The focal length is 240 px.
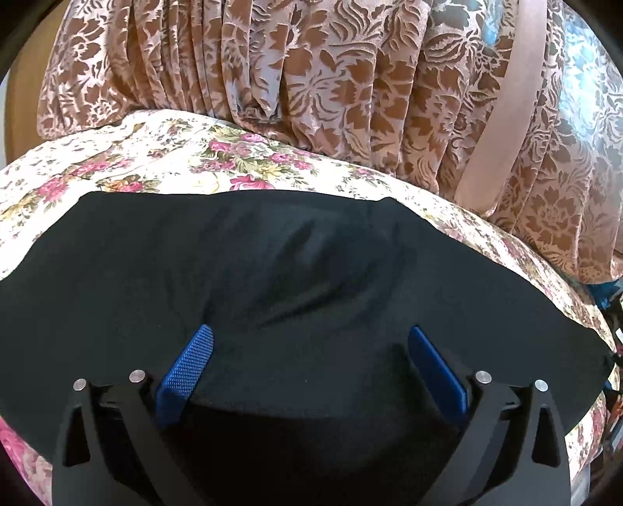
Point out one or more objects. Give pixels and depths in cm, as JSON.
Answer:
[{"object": "black pants", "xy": [311, 272], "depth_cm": 14.2}, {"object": "floral bedsheet", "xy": [175, 155], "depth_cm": 28.4}]

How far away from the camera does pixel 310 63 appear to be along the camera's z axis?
31.1cm

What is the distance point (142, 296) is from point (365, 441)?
13.5 centimetres

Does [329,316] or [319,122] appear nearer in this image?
[329,316]

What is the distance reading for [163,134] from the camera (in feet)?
1.050

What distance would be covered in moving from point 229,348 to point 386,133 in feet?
1.519

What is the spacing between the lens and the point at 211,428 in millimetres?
74

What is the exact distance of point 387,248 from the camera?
0.168m

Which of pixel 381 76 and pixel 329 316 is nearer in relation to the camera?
pixel 329 316

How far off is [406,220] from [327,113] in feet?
1.011

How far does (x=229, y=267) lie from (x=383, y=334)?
3.76 inches

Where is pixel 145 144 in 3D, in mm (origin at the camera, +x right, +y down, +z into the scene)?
(-273, -190, 289)

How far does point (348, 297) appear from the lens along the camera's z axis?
0.441ft

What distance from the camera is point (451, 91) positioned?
11.94 inches

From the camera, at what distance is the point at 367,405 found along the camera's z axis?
0.094 metres

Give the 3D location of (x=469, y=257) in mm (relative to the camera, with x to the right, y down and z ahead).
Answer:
(143, -3, 186)

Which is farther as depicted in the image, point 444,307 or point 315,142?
point 315,142

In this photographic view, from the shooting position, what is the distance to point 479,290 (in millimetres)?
159
